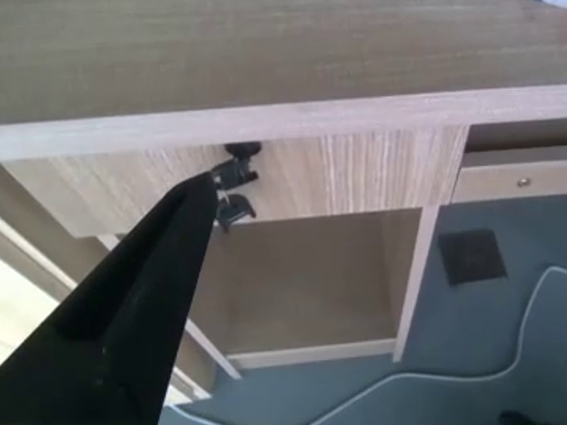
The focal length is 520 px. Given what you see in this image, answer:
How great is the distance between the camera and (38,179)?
0.38m

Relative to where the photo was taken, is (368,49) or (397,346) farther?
(397,346)

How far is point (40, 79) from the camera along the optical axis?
29.2cm

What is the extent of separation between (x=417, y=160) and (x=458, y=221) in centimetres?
74.5

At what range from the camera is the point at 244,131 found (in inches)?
11.34

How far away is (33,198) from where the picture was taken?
436 mm

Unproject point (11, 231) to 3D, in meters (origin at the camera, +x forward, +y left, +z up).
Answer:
(0.418, 0.197, -0.014)

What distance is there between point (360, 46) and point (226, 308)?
62.2 centimetres

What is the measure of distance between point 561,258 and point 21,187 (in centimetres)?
95.1

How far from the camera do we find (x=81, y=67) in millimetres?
294

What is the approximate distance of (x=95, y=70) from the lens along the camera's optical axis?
0.959 ft

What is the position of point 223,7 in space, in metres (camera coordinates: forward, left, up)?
(0.310, 0.034, 0.120)

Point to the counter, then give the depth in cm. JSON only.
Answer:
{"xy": [179, 43], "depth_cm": 29.7}

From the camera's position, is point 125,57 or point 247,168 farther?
point 247,168

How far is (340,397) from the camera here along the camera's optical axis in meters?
0.91

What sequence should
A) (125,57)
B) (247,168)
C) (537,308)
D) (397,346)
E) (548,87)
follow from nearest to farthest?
(548,87)
(125,57)
(247,168)
(397,346)
(537,308)

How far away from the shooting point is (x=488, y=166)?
0.38m

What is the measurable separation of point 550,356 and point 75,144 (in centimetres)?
90.0
